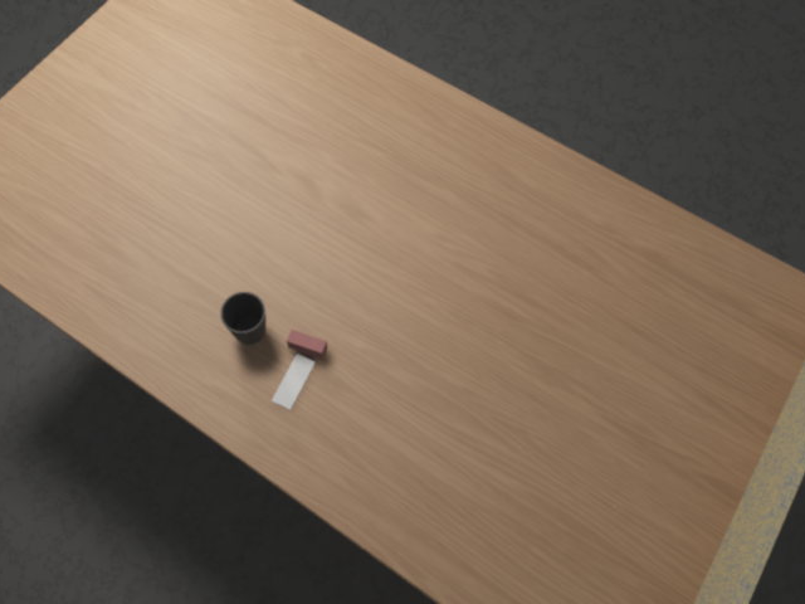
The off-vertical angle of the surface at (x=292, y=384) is 90°.
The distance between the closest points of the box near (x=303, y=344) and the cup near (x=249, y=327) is 4.3 cm.
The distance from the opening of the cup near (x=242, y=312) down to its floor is 7.9 cm.
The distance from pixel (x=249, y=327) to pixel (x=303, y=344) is 11.0 cm.
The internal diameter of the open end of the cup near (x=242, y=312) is 6.6 cm.
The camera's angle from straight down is 23°.
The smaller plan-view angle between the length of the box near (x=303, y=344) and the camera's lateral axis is 18°.
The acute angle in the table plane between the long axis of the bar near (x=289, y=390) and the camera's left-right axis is 66°.
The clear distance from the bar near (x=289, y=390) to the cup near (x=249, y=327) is 6.6 cm.
